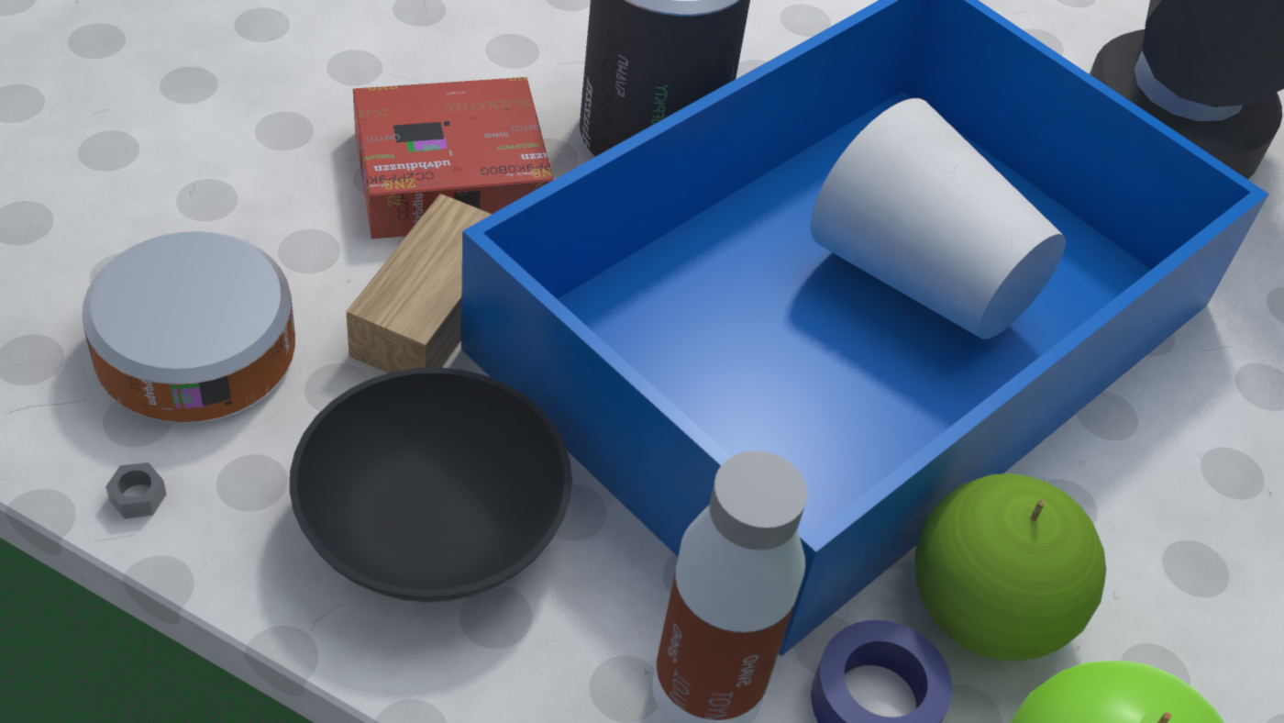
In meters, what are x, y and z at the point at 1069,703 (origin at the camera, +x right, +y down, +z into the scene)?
(0.146, 0.117, 0.543)

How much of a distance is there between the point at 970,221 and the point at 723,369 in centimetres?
12.6

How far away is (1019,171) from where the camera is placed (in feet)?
2.659

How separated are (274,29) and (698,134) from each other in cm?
25.4

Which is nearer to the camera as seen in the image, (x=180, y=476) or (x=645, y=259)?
(x=180, y=476)

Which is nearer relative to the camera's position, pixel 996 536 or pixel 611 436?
pixel 996 536

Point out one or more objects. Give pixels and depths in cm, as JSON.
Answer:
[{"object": "bottle", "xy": [733, 594], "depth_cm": 52.3}]

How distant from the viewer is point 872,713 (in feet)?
1.931

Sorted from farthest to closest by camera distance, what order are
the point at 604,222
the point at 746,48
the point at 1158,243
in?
the point at 746,48 → the point at 1158,243 → the point at 604,222

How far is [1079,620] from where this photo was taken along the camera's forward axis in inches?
23.45

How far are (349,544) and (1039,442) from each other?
30.3 centimetres

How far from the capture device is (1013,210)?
0.689 metres

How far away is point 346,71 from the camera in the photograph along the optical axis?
0.817m

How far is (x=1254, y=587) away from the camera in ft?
2.182

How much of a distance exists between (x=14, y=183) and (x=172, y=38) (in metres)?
0.124

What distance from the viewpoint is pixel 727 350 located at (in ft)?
2.352

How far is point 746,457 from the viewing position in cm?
51.7

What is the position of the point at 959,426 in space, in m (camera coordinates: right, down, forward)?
(0.122, 0.025, 0.608)
